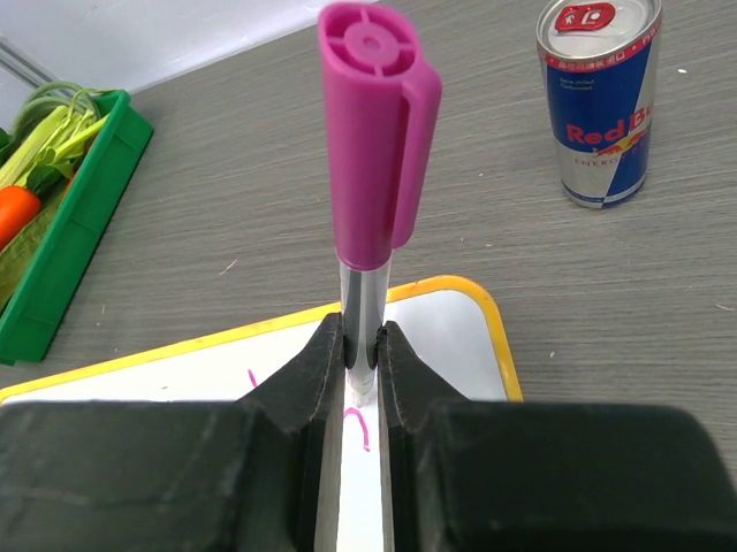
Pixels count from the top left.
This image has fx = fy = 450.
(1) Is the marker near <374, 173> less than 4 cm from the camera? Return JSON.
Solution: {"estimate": false}
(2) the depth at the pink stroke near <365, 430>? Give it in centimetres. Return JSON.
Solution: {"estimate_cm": 19.9}
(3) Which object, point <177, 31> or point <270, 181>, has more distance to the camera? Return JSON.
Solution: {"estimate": "point <177, 31>"}
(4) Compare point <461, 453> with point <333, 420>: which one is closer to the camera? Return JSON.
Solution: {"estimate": "point <461, 453>"}
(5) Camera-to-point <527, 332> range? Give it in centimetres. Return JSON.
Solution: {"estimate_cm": 29.2}
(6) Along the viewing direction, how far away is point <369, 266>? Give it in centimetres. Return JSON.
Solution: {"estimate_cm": 9.1}
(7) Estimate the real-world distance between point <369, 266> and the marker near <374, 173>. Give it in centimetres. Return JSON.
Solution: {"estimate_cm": 2.6}
